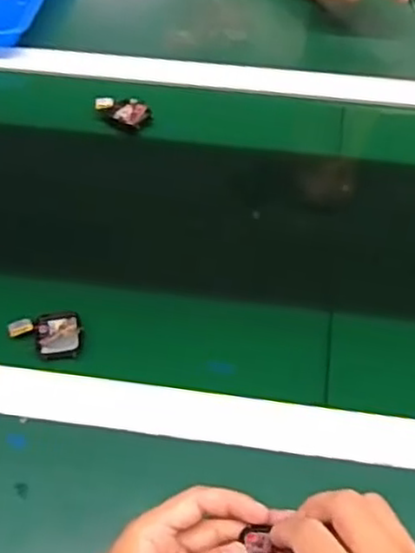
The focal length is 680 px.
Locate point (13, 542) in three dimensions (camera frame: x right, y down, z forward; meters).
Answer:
(-0.133, 0.183, 0.456)

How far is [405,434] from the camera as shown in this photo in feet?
1.73

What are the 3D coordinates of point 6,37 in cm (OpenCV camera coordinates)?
(-23.4, -27.5, 82.6)

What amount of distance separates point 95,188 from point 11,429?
0.85 metres

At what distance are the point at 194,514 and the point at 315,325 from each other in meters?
0.22

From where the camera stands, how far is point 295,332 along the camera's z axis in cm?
57.0

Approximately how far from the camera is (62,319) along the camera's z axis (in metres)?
0.57

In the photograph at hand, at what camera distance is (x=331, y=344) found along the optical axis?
1.826 feet

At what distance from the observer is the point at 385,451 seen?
1.641 ft

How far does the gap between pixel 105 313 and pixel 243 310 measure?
118 mm

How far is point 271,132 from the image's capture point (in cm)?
76.0

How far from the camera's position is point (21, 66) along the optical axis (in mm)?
802

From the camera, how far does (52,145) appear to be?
1.29 meters

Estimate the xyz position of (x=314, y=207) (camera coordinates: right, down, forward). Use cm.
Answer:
(20.2, -12.4, 129.9)

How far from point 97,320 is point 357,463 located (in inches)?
9.43

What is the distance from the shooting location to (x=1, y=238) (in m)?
1.32
